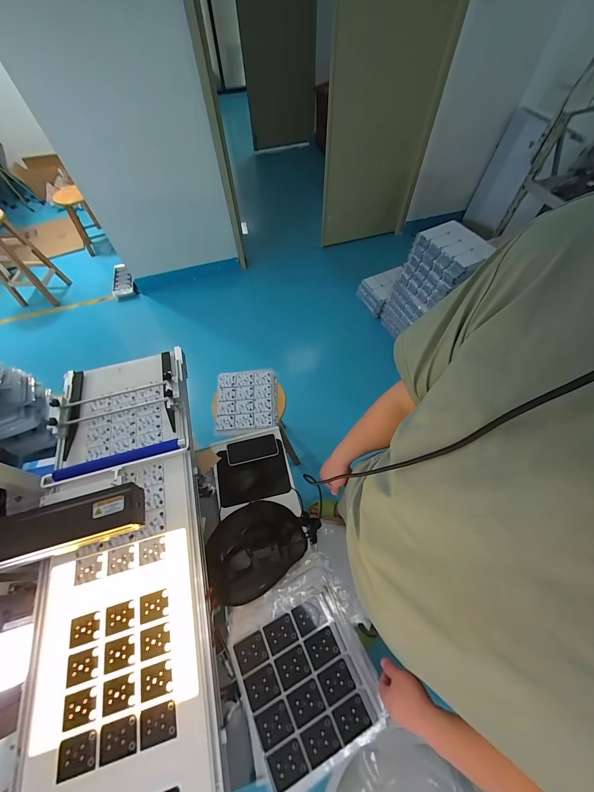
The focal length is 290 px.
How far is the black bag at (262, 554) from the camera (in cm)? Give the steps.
Opposite edges: (255, 502), (255, 599)
Physical size across the line of sight ≈ 25.8 cm
Apparent size = 599 − 502 = 97 px
Depth = focal length × physical size / apparent size = 290 × 25.8 / 97 = 77.1 cm
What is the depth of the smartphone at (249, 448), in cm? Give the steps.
Opposite edges: (226, 456), (277, 443)
Physical size across the line of sight ≈ 17.2 cm
Apparent size = √((277 − 226)² + (456 − 443)²) = 53 px
Depth = focal length × physical size / apparent size = 290 × 17.2 / 53 = 94.1 cm
